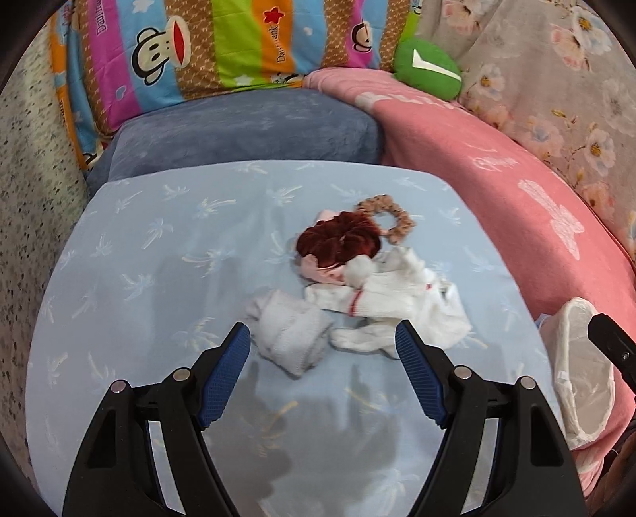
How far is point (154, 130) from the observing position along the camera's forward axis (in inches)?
16.74

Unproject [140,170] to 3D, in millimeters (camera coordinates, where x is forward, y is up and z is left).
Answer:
(347, 170, 350)

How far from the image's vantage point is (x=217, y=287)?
216mm

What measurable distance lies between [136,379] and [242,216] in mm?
215

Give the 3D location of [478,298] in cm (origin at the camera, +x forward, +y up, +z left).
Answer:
(24.9, -4.6, -18.6)

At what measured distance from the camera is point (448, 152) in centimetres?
45.5

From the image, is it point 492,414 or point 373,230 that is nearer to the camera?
point 492,414

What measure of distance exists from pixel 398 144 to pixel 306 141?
9.62 inches

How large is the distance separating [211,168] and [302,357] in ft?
1.060

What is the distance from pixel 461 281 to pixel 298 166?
0.931ft

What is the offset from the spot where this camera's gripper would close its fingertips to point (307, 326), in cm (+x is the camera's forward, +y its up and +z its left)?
(2.9, -1.0, 1.0)

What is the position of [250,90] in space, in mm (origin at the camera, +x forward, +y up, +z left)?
(680, 597, 256)

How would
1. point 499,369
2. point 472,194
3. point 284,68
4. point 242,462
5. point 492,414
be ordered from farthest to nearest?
point 284,68, point 472,194, point 499,369, point 242,462, point 492,414

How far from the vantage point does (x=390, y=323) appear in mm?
191

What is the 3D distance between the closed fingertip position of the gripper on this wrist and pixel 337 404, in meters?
0.087

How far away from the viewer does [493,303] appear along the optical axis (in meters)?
0.246

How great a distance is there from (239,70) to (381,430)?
0.925m

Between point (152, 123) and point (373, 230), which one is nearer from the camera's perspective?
point (373, 230)

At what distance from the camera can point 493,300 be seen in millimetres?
249

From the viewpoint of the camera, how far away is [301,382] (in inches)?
6.88

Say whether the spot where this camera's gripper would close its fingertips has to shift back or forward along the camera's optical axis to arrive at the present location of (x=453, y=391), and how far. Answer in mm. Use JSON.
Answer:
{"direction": "back", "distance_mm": 64}

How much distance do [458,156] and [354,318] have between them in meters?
0.441

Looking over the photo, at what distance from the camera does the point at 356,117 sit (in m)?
0.595

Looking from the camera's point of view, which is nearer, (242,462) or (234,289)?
(242,462)

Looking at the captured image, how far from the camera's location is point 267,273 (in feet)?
0.770

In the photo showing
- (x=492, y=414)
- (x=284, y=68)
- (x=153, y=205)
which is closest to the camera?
(x=492, y=414)

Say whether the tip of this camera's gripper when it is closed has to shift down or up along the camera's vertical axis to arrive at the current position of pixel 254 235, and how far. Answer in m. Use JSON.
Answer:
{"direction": "up", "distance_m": 0.062}
